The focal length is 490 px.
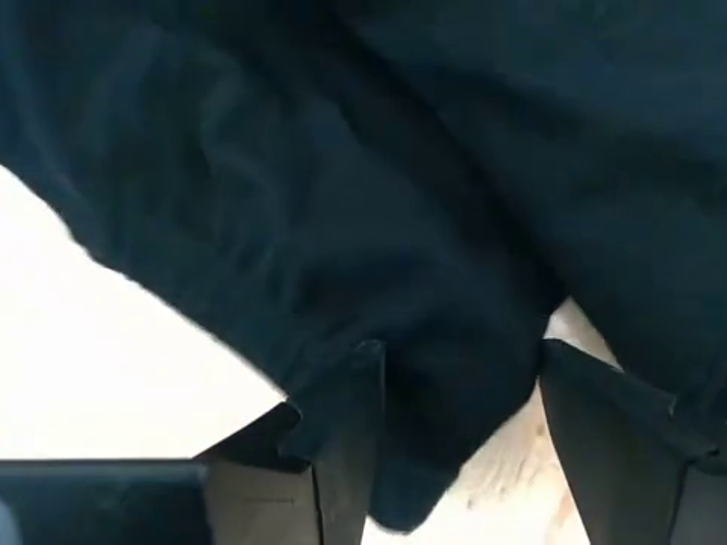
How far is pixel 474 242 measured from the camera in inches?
4.34

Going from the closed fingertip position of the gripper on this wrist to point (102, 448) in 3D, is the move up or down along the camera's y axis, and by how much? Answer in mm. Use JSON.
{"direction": "down", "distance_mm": 28}

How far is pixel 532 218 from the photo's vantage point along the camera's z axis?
0.11 m

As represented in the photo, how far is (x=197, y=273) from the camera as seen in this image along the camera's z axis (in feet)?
0.40

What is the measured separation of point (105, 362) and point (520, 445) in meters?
0.11

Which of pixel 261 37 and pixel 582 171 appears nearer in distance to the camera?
pixel 582 171

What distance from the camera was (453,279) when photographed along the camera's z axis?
107 mm

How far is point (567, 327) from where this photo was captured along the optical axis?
115mm

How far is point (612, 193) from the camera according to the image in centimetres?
9.9

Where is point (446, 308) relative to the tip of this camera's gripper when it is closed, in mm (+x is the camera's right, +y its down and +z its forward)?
(-3, -11, 1)

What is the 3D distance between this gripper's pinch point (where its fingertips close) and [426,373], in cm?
0.8

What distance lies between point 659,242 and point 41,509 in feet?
0.34

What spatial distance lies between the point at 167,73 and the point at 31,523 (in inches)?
4.47

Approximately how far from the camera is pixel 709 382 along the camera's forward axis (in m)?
0.09

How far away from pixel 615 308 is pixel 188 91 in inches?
4.47

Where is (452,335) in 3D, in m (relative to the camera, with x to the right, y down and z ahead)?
(0.020, 0.014, 0.108)

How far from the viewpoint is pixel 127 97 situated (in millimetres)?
127

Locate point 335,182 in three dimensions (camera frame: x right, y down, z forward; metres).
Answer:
(-0.006, -0.021, 0.116)

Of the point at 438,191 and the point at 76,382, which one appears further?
the point at 76,382

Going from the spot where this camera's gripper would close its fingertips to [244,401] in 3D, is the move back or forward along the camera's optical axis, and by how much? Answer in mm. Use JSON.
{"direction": "forward", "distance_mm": 25}

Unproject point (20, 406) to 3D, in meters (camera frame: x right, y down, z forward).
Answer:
(-0.095, 0.038, 0.146)

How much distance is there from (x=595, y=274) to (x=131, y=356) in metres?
0.12

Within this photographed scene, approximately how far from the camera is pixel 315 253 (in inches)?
4.50

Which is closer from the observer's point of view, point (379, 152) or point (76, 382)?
point (379, 152)

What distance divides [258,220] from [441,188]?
44 millimetres
